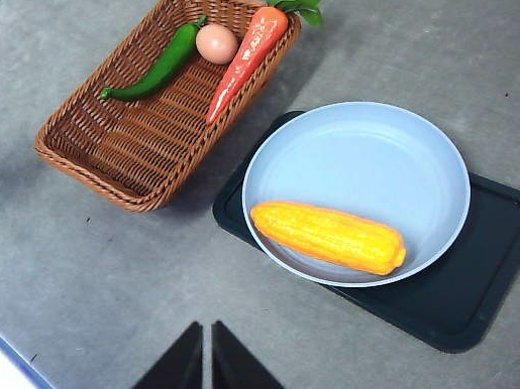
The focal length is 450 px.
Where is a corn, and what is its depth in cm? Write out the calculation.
Location: (328, 238)
Endpoints: (250, 212), (405, 256)
Size in pixels = √((405 - 250)² + (256 - 212)²) = 161 px
Actual size ≈ 13.7 cm
Depth = focal length · actual size / size in pixels = 450 · 13.7 / 161 = 38.3 cm
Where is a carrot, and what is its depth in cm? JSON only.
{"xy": [245, 57], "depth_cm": 48.9}
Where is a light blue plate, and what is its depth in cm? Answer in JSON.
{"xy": [358, 145], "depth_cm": 46.6}
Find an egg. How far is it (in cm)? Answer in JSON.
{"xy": [217, 42], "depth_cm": 53.8}
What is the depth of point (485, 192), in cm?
41.5
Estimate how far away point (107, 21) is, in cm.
69.1
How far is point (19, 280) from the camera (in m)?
0.51
